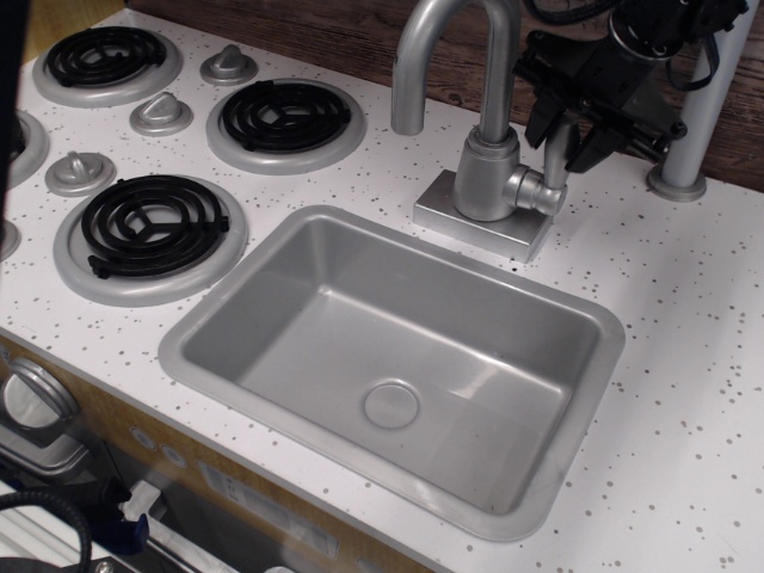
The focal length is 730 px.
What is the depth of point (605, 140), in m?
0.421
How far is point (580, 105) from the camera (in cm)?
42.4
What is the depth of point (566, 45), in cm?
41.3
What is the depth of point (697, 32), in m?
0.347
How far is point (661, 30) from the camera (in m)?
0.349
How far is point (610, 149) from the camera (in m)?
0.424
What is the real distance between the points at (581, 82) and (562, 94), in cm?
2.0
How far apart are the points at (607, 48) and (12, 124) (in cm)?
32.2
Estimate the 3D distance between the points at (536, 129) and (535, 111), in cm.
1.4
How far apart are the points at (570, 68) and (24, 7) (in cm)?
33.8
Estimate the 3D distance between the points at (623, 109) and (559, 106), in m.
0.037
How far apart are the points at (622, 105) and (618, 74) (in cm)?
2.1
